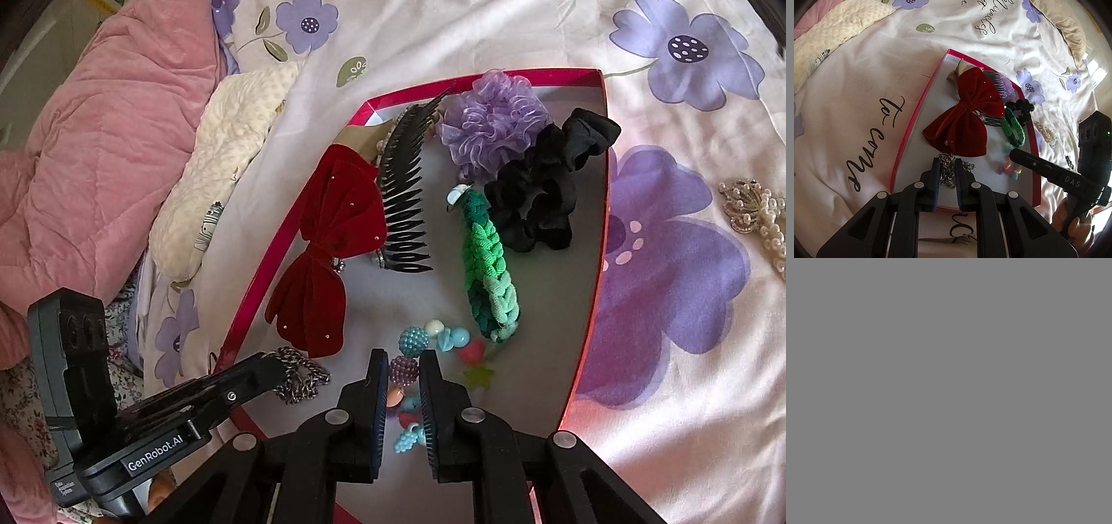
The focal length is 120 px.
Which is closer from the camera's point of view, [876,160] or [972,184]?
[972,184]

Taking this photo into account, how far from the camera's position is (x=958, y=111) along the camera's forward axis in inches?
5.71

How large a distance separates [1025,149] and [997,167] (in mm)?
84

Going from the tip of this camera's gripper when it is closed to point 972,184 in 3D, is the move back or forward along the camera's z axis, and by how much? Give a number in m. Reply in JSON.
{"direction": "back", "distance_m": 0.054}

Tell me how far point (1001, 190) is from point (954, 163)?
94 mm

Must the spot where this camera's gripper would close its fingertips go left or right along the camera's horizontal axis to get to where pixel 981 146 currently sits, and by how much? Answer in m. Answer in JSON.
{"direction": "right", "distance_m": 0.042}

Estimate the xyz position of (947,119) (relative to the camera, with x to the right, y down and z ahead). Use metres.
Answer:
(0.000, -0.012, 0.138)

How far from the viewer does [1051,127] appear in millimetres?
294

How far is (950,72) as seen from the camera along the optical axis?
22.3cm

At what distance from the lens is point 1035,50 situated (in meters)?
0.33

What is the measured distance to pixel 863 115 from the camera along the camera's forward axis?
0.414 feet

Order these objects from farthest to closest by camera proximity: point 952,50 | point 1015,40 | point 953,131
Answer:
point 1015,40
point 952,50
point 953,131

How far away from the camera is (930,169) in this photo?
0.12 meters

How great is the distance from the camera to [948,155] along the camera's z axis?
0.14 meters

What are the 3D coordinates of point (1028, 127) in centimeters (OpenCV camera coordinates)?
(16.7, -0.5, 21.1)

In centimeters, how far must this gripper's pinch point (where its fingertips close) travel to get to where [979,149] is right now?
4.3

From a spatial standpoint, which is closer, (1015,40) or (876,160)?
(876,160)

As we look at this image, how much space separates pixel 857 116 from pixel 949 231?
0.16m

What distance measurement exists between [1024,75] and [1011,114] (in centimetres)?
27.5

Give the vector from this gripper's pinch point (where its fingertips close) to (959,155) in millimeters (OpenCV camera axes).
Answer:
(15, -5, 11)

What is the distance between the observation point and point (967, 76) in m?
0.16

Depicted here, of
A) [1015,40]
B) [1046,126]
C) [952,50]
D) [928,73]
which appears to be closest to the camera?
[928,73]

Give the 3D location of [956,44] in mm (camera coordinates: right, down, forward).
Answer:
(23, -232, 270)

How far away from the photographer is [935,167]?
0.335ft

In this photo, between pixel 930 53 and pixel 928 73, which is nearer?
pixel 928 73

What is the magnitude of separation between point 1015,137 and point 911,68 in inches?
8.64

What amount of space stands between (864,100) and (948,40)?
0.27m
